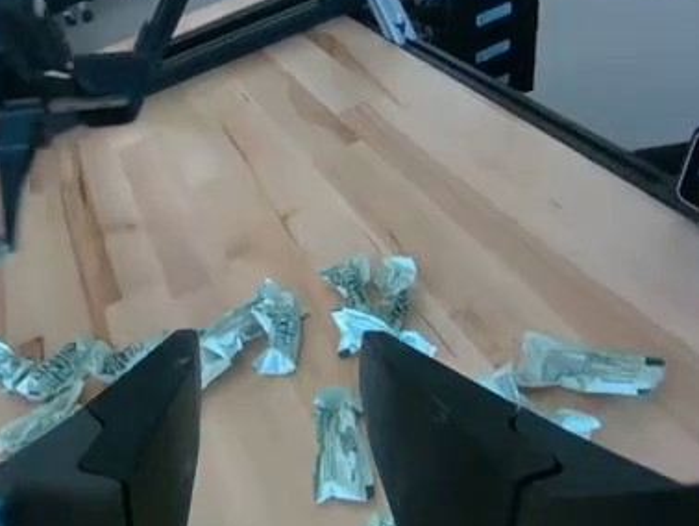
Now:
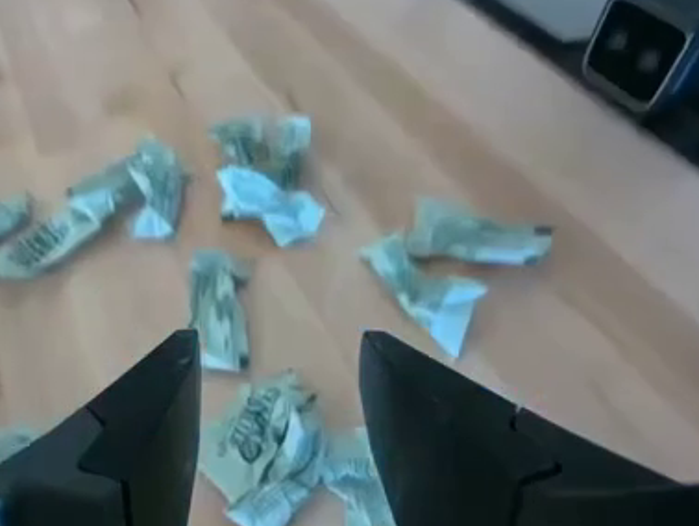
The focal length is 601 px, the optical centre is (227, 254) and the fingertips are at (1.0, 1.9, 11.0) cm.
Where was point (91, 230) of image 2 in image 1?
[223, 368]
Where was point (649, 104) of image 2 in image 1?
out of view
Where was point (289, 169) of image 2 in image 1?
[398, 307]
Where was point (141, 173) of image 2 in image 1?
[263, 313]
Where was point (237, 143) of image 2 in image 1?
[348, 284]
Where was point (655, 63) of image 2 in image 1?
out of view
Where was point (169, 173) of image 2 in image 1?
[288, 313]
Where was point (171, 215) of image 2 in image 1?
[292, 353]
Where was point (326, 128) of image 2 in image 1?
[430, 267]
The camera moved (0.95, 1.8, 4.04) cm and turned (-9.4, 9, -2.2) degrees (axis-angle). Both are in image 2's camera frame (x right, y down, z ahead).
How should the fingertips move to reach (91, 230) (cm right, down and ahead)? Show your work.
Match in image 1: (223, 368)
Lens distortion: small
With the camera's turn undone = (223, 368) rotated by (9.4, -9, 2.2) degrees = (126, 267)
Disparity in y = 267 - 230 = 37 px
Pixels from centre = 267 - 254 = 13 px
Depth = (focal length * move down - pixels from centre * move ahead) / disparity = (601 * 1.8 - 13 * 4.04) / 37 = (1081.8 - 52.52) / 37 = 1029.28 / 37 = 27.8 cm
Right of the camera = (x - centre x) * depth / focal length = (91 - 227) * 27.8 / 601 = -6.3 cm
Down from the camera = (y - centre y) * depth / focal length = (230 - 254) * 27.8 / 601 = -1.1 cm
From the fingertips = (right, down, depth) - fingertips = (-6.3, -1.1, 27.8) - (1.0, 1.9, 11.0) = (-7.3, -3.0, 16.8) cm
Between the fingers? no
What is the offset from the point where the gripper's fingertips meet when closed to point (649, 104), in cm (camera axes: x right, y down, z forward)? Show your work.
Match in image 1: out of view, so can't triangulate
Estimated depth ~ 27.1 cm
Right of the camera ~ 19.3 cm
Down from the camera ~ -6.8 cm
From the fingertips = (right, down, depth) - fingertips = (19.3, -6.8, 27.1) - (1.0, 1.9, 11.0) = (18.3, -8.7, 16.1) cm
Between the fingers? no
